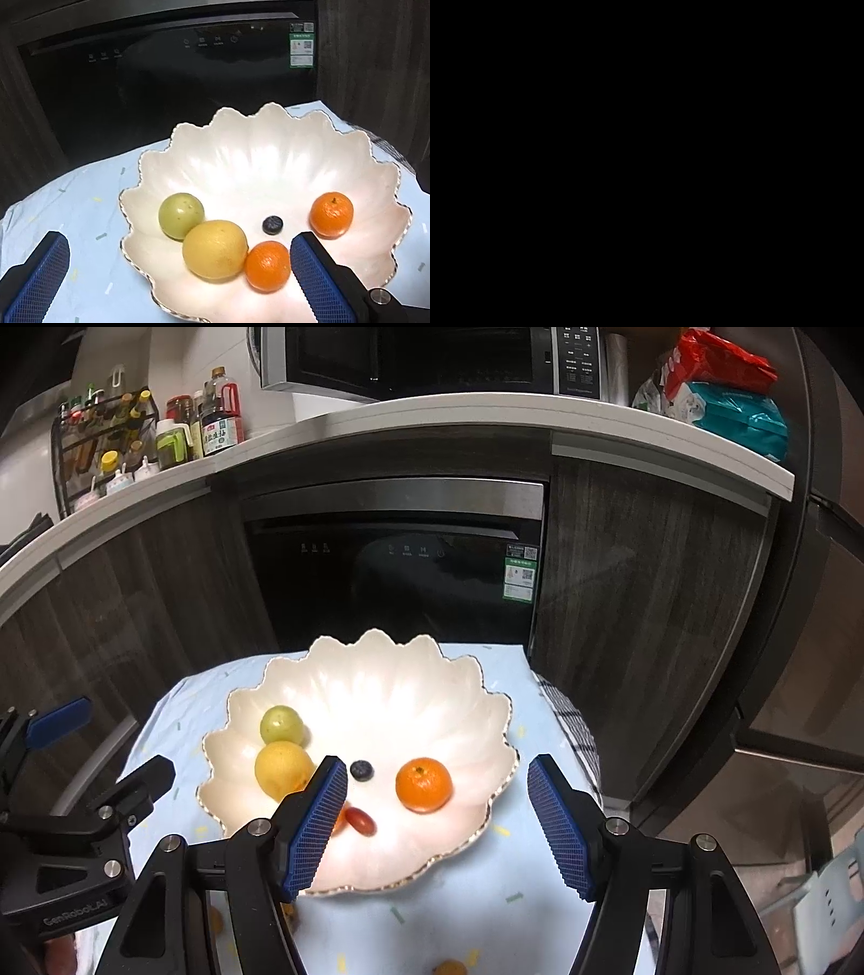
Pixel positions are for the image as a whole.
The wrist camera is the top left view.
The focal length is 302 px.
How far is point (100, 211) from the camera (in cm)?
37.5
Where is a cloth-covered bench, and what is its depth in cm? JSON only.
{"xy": [95, 314], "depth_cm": 26.4}
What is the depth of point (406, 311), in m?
0.059
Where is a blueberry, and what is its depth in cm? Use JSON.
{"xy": [272, 225], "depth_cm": 29.6}
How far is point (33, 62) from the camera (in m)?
0.569
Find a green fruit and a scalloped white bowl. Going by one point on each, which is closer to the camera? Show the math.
Green fruit: at (181, 215), depth ≈ 29.1 cm
Scalloped white bowl: at (261, 158), depth ≈ 37.1 cm
Compare the depths: 29.1 < 37.1
Closer: green fruit
